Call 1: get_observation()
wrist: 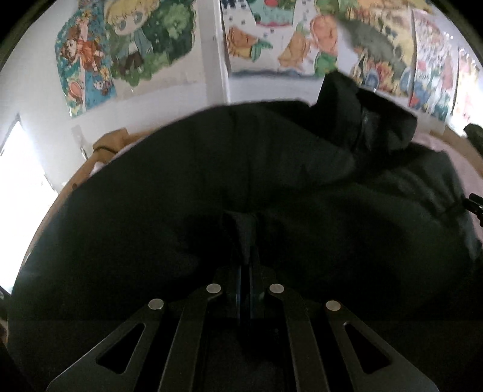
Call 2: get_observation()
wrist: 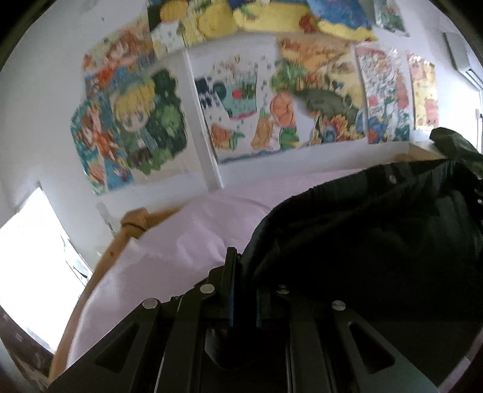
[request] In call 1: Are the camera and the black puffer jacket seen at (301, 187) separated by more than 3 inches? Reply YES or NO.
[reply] YES
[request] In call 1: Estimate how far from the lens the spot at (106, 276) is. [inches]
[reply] Somewhere near 3.5 inches.
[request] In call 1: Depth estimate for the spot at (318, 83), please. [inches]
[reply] 14.0 inches.
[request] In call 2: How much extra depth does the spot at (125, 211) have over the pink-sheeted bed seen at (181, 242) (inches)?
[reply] It's 11.1 inches deeper.
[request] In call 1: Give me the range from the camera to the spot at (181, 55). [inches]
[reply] I'd say 12.1 inches.
